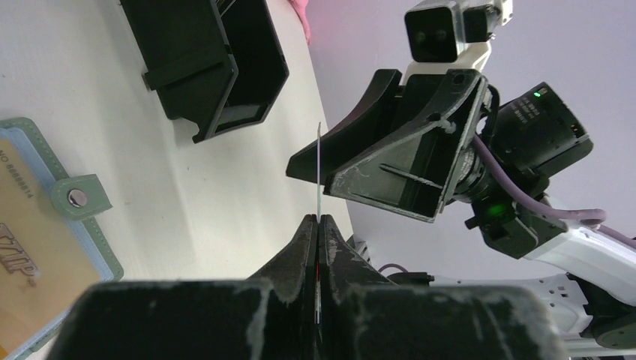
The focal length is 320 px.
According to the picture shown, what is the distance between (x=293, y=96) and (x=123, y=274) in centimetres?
42.8

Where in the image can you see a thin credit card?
(319, 184)

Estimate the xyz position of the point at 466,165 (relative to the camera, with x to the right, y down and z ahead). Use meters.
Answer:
(0.109, -0.012, 0.246)

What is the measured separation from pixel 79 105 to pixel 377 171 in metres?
0.189

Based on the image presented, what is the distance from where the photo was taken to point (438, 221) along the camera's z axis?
749 millimetres

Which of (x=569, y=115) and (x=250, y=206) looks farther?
(x=250, y=206)

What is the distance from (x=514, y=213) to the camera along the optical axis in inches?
11.39

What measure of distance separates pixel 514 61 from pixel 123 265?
0.756m

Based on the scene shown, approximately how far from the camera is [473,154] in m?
0.254

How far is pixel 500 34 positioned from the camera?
0.662 meters

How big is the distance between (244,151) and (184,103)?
12.1 centimetres

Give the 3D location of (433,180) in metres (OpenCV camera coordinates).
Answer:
(0.072, 0.000, 0.211)

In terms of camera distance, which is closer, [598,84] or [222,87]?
[222,87]

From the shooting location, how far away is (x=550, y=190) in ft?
2.186

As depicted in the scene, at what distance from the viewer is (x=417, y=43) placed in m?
0.251

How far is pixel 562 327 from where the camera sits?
409 millimetres

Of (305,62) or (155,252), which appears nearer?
(155,252)

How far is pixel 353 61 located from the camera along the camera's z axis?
0.763 meters
